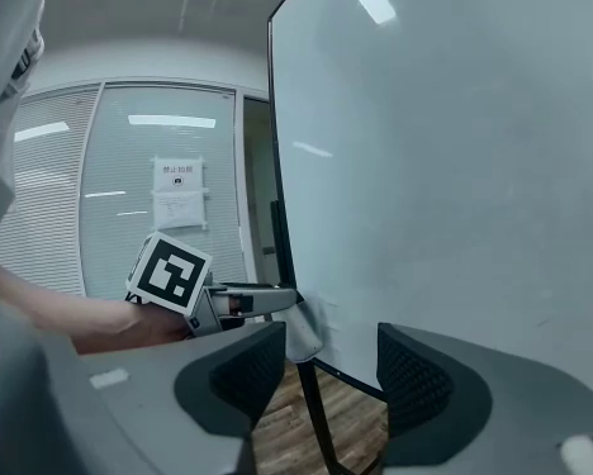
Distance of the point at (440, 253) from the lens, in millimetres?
I'd say 142 mm.
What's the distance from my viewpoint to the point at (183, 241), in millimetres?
1187 mm from the camera.
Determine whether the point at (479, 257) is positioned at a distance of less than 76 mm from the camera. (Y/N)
N
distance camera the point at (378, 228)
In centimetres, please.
Maybe 19.7 cm.
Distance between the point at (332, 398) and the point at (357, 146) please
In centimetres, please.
Somewhere around 148.5 cm.
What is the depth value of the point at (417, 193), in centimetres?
The depth is 15.5 cm.
